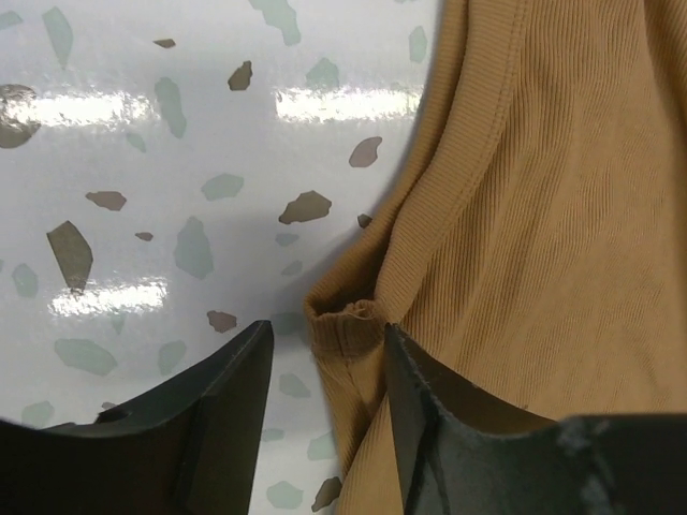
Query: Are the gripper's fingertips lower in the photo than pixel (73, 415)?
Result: no
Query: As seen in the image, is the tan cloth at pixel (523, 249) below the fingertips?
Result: no
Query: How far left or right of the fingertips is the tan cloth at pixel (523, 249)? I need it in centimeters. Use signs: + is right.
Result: 8.2
